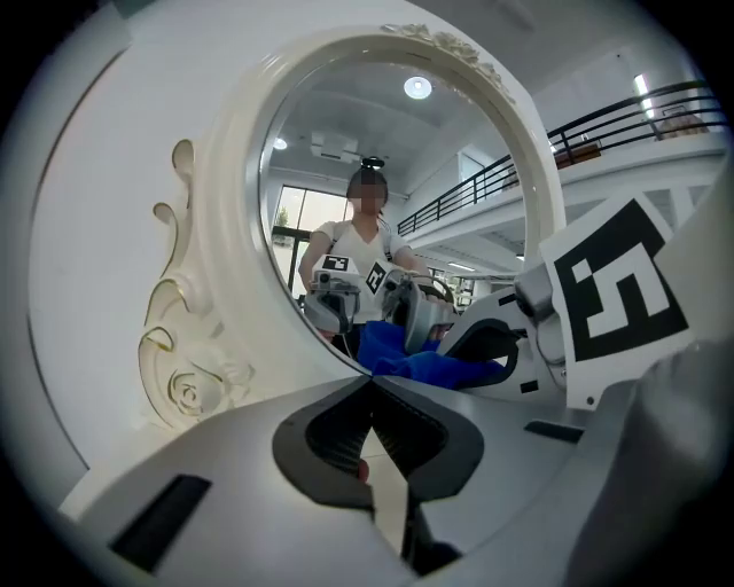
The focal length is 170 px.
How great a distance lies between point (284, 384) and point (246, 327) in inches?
2.24

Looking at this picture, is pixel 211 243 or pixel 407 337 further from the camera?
pixel 407 337

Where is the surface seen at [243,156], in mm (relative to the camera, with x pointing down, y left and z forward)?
(-109, 100, 100)

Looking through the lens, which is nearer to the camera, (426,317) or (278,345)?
(278,345)

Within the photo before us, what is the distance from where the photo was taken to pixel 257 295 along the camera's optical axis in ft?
0.37

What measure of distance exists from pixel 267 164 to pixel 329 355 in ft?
0.68

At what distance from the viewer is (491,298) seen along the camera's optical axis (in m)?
0.13

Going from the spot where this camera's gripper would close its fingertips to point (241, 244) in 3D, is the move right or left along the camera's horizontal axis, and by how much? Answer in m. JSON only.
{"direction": "left", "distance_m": 0.100}

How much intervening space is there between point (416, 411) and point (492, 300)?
11.1cm

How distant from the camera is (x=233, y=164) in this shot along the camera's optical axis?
98 mm

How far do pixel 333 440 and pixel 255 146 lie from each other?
8.78 inches

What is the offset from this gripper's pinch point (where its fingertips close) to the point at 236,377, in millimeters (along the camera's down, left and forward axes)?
(19, 118, 5)

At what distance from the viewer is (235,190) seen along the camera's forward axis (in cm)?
10.2

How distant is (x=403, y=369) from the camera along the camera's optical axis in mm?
125

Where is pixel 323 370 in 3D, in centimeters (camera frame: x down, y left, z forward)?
(6.7, 3.7, 13.5)

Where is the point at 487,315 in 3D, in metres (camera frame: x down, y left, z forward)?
(0.020, -0.098, 0.124)

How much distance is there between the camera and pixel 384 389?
90mm

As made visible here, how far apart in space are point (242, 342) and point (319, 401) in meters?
0.09

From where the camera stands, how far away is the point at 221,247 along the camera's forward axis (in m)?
0.10

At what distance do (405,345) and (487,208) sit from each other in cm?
329.5

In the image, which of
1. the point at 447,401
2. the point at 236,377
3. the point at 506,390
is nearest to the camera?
the point at 447,401

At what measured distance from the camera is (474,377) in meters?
0.13

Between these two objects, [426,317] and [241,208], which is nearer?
[241,208]

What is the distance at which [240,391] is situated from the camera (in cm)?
11.6

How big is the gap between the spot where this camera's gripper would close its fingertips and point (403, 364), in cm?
2.7

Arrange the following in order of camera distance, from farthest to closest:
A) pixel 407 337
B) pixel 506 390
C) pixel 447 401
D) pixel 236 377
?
pixel 407 337 → pixel 236 377 → pixel 506 390 → pixel 447 401

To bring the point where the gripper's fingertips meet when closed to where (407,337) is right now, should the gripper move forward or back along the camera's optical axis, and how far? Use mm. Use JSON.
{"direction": "forward", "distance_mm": 109}
